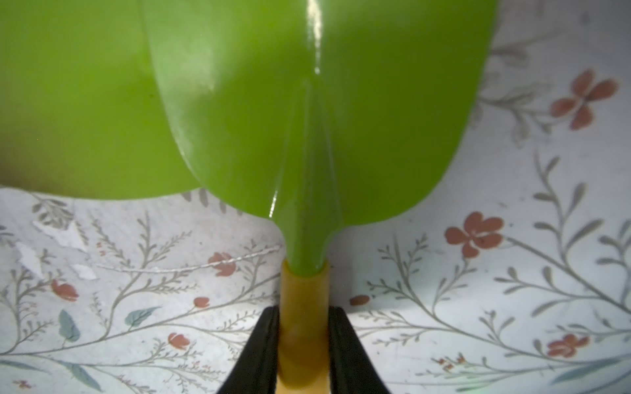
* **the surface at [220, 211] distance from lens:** 8.5 centimetres
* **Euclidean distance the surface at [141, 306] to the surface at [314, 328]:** 8.8 centimetres
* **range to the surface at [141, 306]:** 10.8 centimetres
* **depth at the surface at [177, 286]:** 10.1 centimetres
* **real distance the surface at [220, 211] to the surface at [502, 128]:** 10.0 centimetres
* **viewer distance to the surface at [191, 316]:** 10.8 centimetres
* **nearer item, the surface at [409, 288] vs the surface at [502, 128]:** The surface at [502, 128]
